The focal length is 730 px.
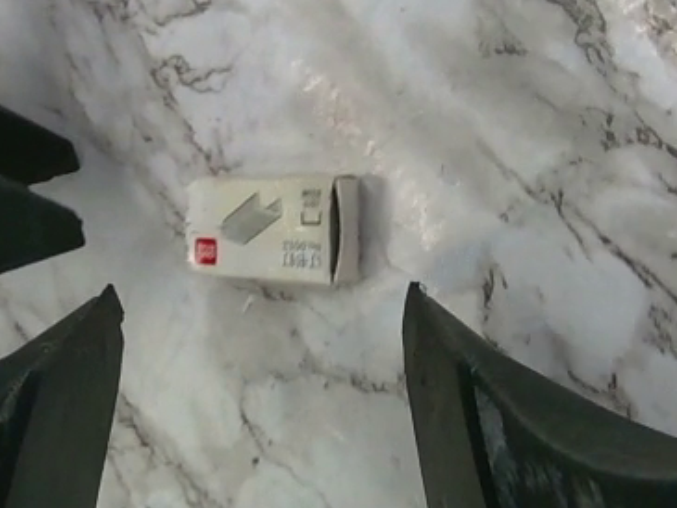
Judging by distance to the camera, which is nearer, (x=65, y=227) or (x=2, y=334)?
(x=65, y=227)

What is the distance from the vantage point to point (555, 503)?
6.6cm

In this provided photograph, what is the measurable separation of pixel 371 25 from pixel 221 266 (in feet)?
0.280

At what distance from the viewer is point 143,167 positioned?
258mm

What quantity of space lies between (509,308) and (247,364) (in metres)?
0.090

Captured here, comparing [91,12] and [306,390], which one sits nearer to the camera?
[306,390]

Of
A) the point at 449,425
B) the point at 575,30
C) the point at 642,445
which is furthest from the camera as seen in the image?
the point at 575,30

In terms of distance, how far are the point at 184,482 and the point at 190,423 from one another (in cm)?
2.3

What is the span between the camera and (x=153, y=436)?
0.876ft

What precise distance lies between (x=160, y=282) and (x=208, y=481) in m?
0.071

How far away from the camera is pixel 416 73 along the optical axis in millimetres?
205

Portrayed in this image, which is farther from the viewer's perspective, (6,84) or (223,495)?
(6,84)

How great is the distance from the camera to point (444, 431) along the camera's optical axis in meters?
0.111

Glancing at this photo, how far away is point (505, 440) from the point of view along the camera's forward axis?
83 mm

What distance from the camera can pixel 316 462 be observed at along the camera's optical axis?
233 mm

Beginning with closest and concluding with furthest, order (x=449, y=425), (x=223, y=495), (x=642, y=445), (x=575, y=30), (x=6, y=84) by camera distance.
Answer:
(x=642, y=445), (x=449, y=425), (x=575, y=30), (x=223, y=495), (x=6, y=84)

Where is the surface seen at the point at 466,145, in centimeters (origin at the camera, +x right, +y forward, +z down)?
(3.5, 20.0, -3.0)

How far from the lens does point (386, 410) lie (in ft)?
0.719

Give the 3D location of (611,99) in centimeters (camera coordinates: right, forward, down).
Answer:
(6.7, 18.2, -3.8)

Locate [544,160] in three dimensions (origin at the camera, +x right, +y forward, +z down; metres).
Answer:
(0.053, 0.191, -0.024)

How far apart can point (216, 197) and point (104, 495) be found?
0.138 meters

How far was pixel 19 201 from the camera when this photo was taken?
0.677 ft

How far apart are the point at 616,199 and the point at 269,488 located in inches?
5.58
